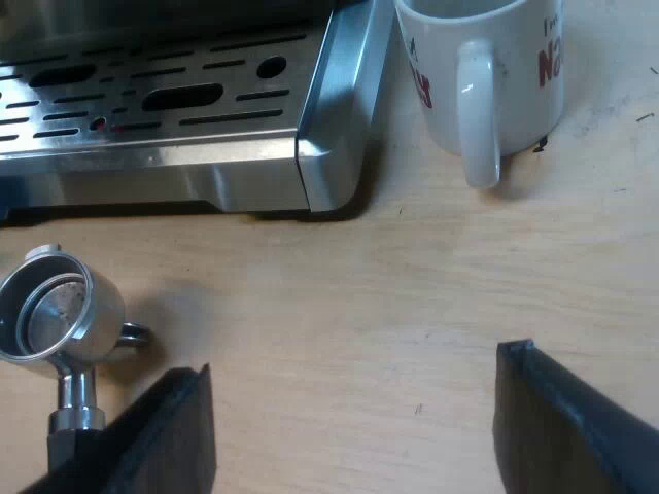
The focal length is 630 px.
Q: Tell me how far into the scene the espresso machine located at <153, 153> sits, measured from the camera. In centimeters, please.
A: 37 cm
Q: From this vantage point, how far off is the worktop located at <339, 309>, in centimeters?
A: 34 cm
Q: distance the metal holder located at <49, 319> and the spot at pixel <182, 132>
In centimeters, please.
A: 13 cm
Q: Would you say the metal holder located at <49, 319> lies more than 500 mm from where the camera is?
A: No
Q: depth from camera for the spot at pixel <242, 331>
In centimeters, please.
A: 35 cm
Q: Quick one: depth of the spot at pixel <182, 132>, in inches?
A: 15 in
